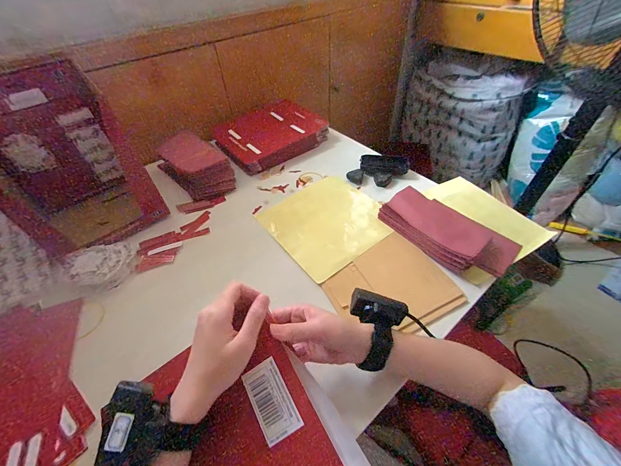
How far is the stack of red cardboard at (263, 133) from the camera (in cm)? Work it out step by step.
Opposite edges: (226, 154), (317, 115)
Actual size: about 27.5 cm
Size in pixels = sqrt((317 - 226)^2 + (154 - 115)^2) = 99 px
Focal length: about 270 px
Distance from the camera = focal length * actual size / size in pixels = 270 * 27.5 / 99 = 75.0 cm
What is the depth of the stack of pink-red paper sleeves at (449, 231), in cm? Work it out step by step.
Opposite edges: (383, 204), (506, 270)
Actual size: about 26.0 cm
Size in pixels = sqrt((506 - 383)^2 + (270 - 204)^2) = 140 px
Distance from the camera = focal length * actual size / size in pixels = 270 * 26.0 / 140 = 50.1 cm
